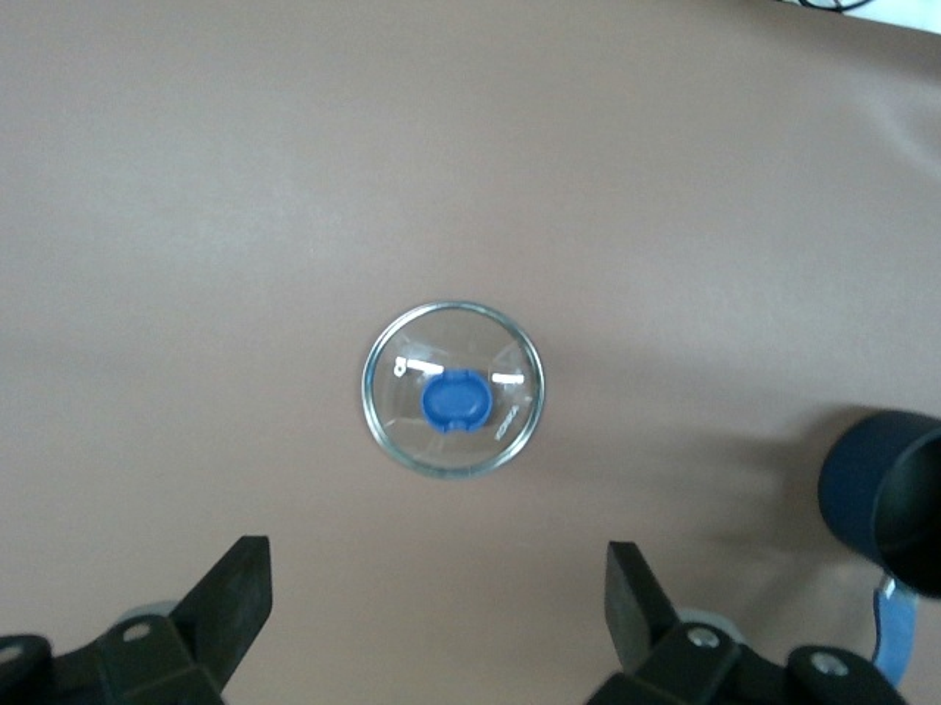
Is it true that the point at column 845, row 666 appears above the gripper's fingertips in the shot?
no
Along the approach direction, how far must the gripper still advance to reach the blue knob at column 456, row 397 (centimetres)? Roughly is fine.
33cm
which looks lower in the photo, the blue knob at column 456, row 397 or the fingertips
the fingertips
